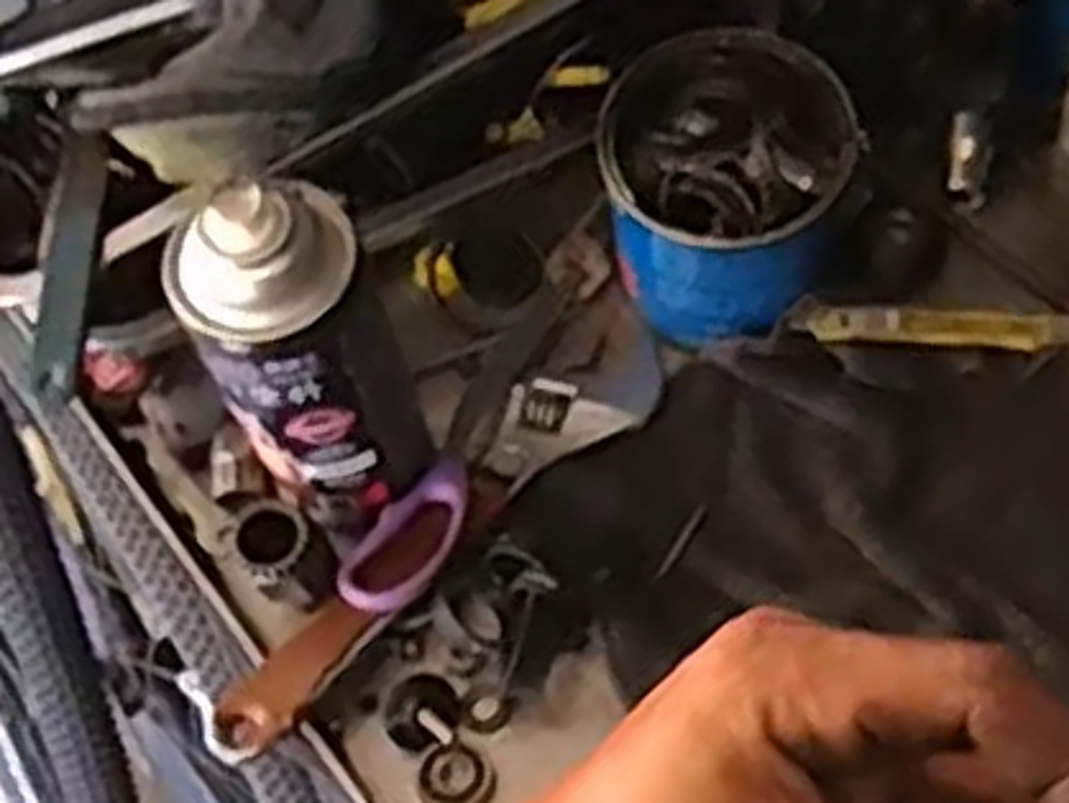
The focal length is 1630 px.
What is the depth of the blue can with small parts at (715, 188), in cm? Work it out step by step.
Opposite edges: (725, 26), (725, 344)
Physical size: about 13.1 cm
Size in pixels = 344 - 26 = 318 px
Distance = focal length * physical size / size in pixels = 1630 * 13.1 / 318 = 67.1 cm
